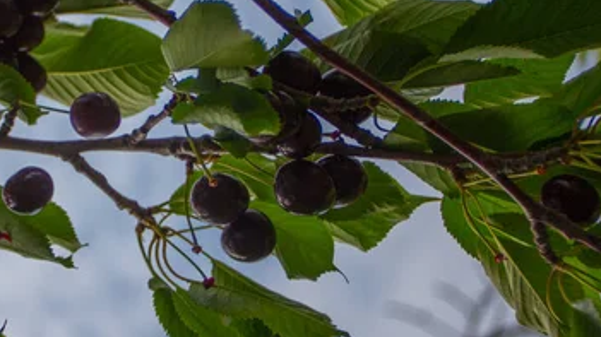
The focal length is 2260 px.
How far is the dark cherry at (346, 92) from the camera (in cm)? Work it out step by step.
Opposite edges: (329, 71), (366, 119)
Real span ≈ 2.2 cm
Apparent span = √((366 - 329)² + (119 - 71)²) = 61 px
Distance = focal length · real span / apparent span = 2260 · 2.2 / 61 = 81.5 cm
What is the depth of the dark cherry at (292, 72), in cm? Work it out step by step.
Opposite edges: (268, 62), (320, 87)
Real span ≈ 2.1 cm
Apparent span = √((320 - 268)² + (87 - 62)²) = 58 px
Distance = focal length · real span / apparent span = 2260 · 2.1 / 58 = 81.8 cm
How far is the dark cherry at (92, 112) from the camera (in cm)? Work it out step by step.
Opposite edges: (69, 116), (121, 116)
Real span ≈ 2.1 cm
Apparent span = 121 - 69 = 52 px
Distance = focal length · real span / apparent span = 2260 · 2.1 / 52 = 91.3 cm
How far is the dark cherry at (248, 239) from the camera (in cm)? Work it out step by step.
Opposite edges: (220, 237), (277, 237)
Real span ≈ 2.1 cm
Apparent span = 277 - 220 = 57 px
Distance = focal length · real span / apparent span = 2260 · 2.1 / 57 = 83.3 cm
